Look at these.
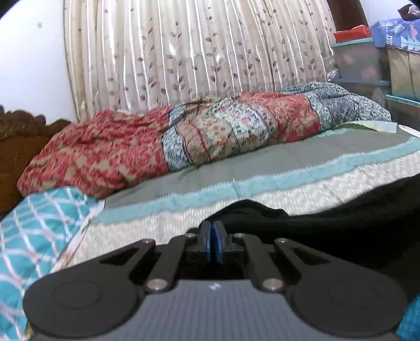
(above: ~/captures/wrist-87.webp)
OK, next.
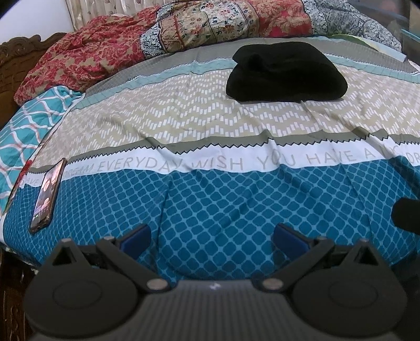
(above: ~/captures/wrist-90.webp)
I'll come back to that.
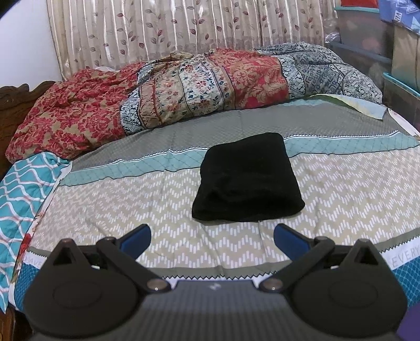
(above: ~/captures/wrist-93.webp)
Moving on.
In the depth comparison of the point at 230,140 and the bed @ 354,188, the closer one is the bed @ 354,188.
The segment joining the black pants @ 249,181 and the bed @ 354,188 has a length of 24.2 cm.
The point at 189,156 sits 53.4 cm from the camera.
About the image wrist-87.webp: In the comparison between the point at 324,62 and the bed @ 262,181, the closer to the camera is the bed @ 262,181.
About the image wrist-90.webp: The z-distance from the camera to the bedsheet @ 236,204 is 18.3 cm.
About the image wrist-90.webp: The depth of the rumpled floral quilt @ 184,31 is 53.1 cm.
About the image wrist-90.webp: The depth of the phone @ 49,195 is 25.1 cm.
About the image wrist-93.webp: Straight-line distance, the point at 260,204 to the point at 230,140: 28.7 cm.
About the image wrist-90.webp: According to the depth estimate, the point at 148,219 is 18.0 cm from the camera.
